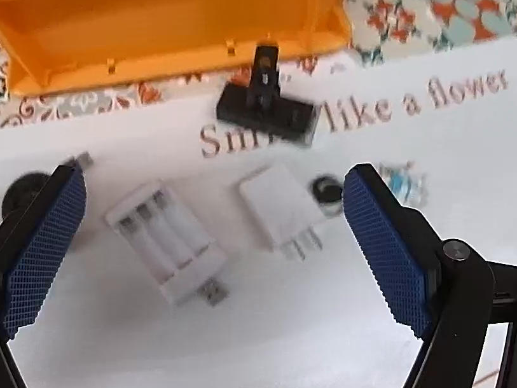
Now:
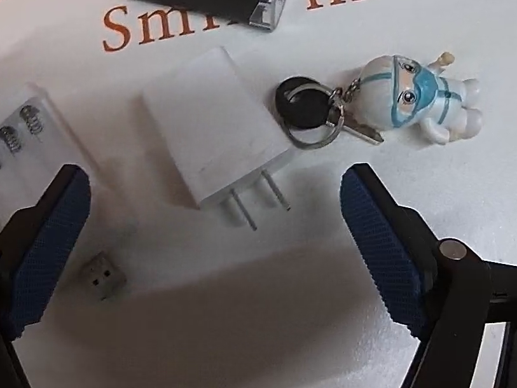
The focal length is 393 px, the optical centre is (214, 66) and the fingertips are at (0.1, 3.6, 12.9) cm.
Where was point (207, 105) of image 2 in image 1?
[278, 193]
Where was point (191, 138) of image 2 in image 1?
[270, 212]
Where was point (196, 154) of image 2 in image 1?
[274, 221]
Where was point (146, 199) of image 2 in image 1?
[239, 246]
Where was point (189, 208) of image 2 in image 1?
[266, 251]
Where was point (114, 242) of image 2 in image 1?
[219, 271]
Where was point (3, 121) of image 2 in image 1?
[141, 202]
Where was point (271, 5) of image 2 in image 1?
[311, 135]
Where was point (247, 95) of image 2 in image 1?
[301, 189]
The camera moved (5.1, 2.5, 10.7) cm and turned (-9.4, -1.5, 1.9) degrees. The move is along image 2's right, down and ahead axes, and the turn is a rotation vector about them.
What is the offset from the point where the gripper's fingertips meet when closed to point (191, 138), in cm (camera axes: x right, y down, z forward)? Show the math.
Match in image 1: (270, 212)
Lens distortion: too large to triangulate
Depth by eye ≈ 12.6 cm
Right of the camera = (x - centre x) * depth / focal length = (191 - 214) * 12.6 / 393 = -0.7 cm
Down from the camera = (y - centre y) * depth / focal length = (138 - 66) * 12.6 / 393 = 2.3 cm
From the fingertips = (right, down, depth) - fingertips = (-0.7, 2.3, 12.6) - (0.1, 3.6, 12.9) = (-0.8, -1.3, -0.3) cm
Between the fingers? maybe
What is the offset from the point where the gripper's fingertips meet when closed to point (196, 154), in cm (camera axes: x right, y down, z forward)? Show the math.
Match in image 1: (274, 221)
Lens distortion: too large to triangulate
Depth by eye ≈ 12.4 cm
Right of the camera = (x - centre x) * depth / focal length = (196 - 214) * 12.4 / 393 = -0.6 cm
Down from the camera = (y - centre y) * depth / focal length = (154 - 66) * 12.4 / 393 = 2.8 cm
From the fingertips = (right, down, depth) - fingertips = (-0.6, 2.8, 12.4) - (0.1, 3.6, 12.9) = (-0.7, -0.8, -0.5) cm
Between the fingers? yes
